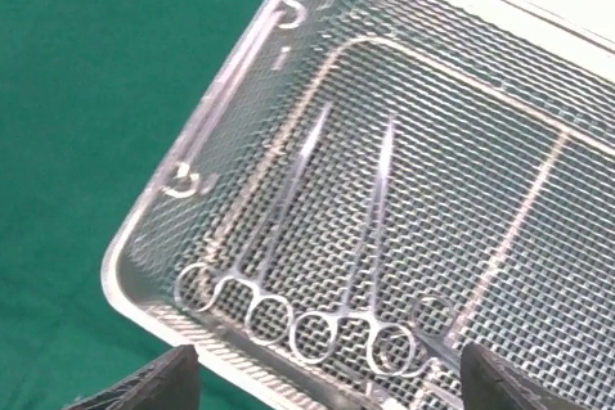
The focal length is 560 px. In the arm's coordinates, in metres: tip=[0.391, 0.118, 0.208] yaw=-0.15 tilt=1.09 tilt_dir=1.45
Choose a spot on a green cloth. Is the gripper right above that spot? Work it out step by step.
Green cloth: at (5, 81)
Spot straight below the gripper: (351, 381)
Gap right in the picture ≈ -0.239 m
Gap up in the picture ≈ 0.204 m
Picture right, in the arm's axes = (cos(yaw), sin(yaw)) = (cos(-0.15), sin(-0.15)) = (0.989, -0.149)
Picture up, in the arm's axes = (-sin(yaw), cos(yaw)) = (0.149, 0.989)
Move = gap right × picture right + gap up × picture up = -0.239 × (0.989, -0.149) + 0.204 × (0.149, 0.989) = (-0.206, 0.237) m
Target = tip + move = (0.391, 0.118) + (-0.206, 0.237) = (0.185, 0.355) m
Distance to move = √((-0.206)² + 0.237²) = 0.314 m
Lined up (within 0.02 m)? 0.314 ≥ 0.02, so no
